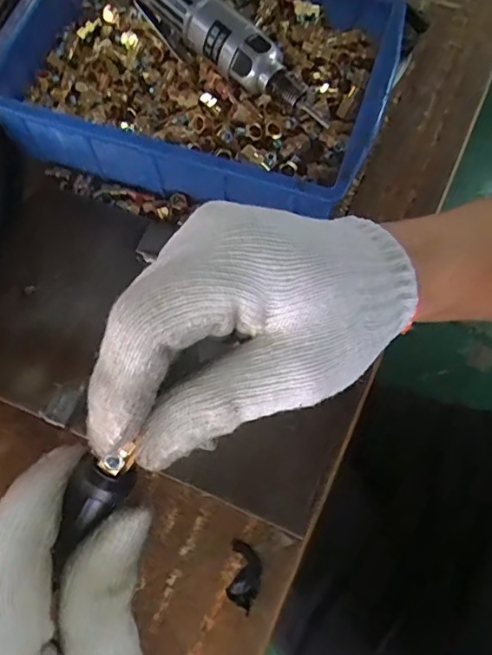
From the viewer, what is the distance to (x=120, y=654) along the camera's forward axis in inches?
7.29

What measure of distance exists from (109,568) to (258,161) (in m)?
0.279

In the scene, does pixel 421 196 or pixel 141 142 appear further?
pixel 421 196

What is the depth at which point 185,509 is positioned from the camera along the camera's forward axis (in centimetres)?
36.4

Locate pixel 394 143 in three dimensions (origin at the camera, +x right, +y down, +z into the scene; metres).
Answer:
(0.135, -0.168, 0.469)

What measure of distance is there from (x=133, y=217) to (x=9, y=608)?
314mm

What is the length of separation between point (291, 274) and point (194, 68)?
1.041 ft

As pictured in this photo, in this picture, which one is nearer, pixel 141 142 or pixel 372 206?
pixel 141 142

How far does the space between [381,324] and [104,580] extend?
0.464 feet

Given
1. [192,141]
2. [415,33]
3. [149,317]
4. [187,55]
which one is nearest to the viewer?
[149,317]

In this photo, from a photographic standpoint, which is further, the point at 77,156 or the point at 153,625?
the point at 77,156

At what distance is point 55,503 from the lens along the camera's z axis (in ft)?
0.625

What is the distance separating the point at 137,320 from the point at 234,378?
4.2 centimetres

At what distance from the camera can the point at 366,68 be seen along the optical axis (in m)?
0.408

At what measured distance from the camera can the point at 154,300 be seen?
168mm

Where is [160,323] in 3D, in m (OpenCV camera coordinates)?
(-0.028, -0.001, 0.168)

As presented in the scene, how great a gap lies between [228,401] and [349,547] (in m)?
0.310

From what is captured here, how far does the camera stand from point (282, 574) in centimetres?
35.3

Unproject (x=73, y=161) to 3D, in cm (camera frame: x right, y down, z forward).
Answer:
(-14.6, -14.0, 43.4)

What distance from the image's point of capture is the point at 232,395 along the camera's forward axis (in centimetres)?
18.6

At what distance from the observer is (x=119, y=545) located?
0.193 meters

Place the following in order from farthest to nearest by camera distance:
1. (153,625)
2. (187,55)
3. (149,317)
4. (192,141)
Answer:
1. (187,55)
2. (192,141)
3. (153,625)
4. (149,317)

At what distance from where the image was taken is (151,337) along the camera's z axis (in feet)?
0.553
